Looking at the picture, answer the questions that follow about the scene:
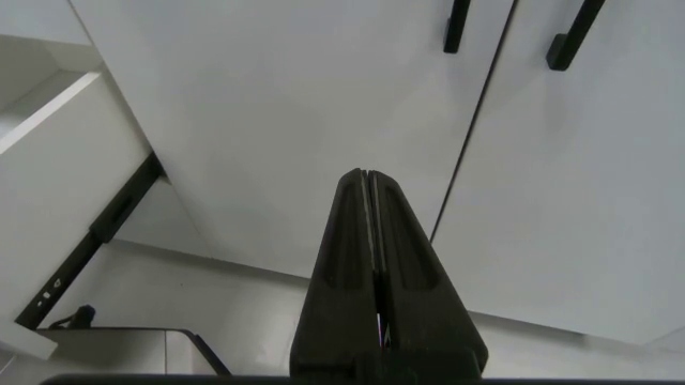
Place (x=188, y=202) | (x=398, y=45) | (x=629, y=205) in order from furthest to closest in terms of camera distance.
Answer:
(x=188, y=202)
(x=629, y=205)
(x=398, y=45)

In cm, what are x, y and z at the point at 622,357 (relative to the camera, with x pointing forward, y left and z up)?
(67.0, -54.5, -31.8)

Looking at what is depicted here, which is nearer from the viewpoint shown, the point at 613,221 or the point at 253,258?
the point at 613,221

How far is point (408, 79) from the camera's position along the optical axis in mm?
338

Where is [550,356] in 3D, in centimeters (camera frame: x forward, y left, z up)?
(67.1, -40.7, -31.6)

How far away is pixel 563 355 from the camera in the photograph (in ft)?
2.204

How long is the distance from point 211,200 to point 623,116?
1.725 ft

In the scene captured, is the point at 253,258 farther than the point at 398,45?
Yes

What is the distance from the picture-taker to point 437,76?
0.331 meters

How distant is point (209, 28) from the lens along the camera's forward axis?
0.328 meters

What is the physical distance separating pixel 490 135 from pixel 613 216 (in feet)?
0.612

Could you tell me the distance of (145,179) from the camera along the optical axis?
0.504 metres

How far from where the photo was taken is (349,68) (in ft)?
1.108

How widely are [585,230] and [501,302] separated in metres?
0.223

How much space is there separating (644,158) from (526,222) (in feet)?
0.487

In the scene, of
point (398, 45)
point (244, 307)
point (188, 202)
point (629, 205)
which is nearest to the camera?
point (398, 45)

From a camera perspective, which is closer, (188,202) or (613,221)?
(613,221)

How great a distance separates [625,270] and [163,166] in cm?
65.6

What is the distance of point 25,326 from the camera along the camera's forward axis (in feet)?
1.236

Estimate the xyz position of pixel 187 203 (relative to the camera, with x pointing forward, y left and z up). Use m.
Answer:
(0.572, 0.247, -0.018)

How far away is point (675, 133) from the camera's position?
317 mm

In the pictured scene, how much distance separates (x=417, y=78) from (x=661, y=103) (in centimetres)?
21.1

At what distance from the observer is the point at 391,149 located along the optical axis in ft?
1.343
